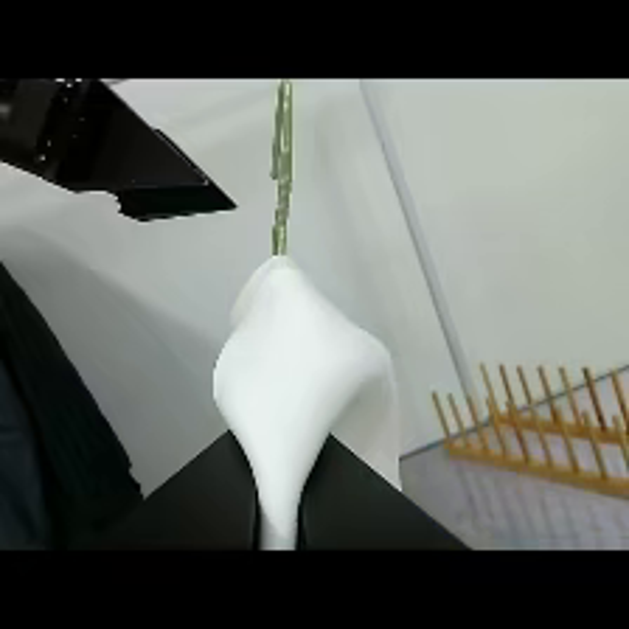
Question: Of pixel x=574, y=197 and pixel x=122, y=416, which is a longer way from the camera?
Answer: Looks like pixel x=122, y=416.

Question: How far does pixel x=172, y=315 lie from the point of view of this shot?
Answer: About 1.51m from the camera.

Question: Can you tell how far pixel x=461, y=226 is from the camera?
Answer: It's about 1.40m away.

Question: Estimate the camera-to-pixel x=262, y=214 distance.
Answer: Maybe 1.46m.

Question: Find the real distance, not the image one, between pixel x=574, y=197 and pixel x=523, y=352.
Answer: approx 0.34m

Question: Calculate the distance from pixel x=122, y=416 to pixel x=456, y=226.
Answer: 0.92m

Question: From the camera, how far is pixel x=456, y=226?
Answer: 1.40m, roughly.

